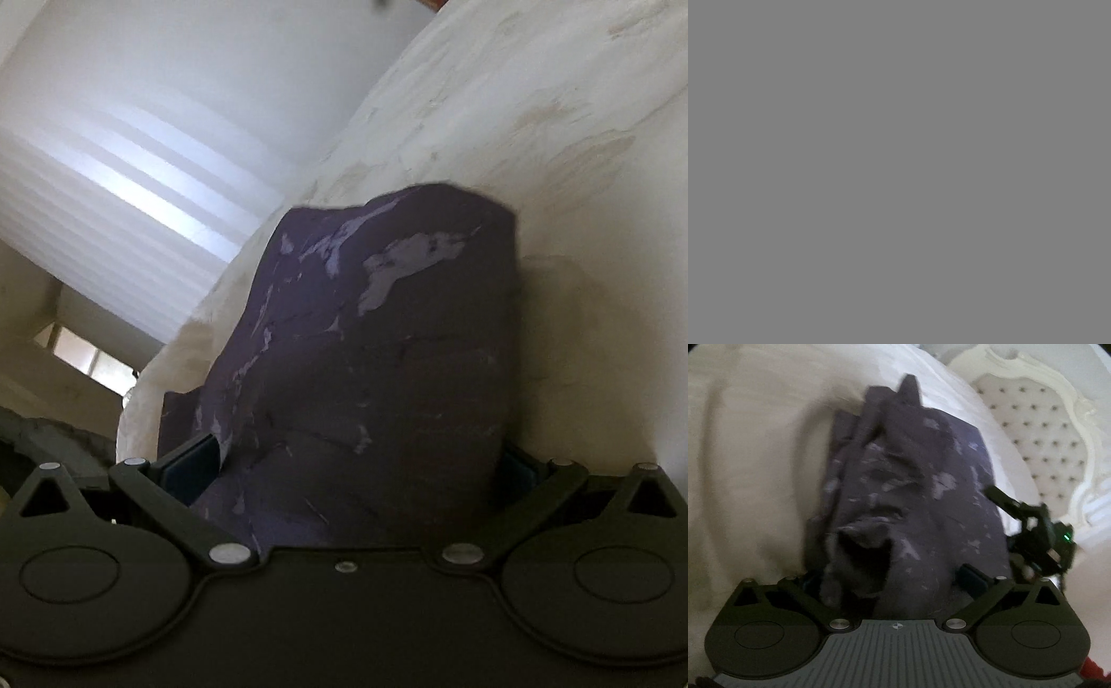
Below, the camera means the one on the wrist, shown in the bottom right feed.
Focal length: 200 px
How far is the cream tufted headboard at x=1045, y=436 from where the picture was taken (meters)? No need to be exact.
1.03
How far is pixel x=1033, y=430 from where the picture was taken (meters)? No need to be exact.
1.07
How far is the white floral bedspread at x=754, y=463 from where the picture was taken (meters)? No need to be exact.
0.08
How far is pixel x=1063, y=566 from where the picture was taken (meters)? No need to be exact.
0.19
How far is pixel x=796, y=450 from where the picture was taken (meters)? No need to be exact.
0.11
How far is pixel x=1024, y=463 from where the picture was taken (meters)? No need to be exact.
1.16
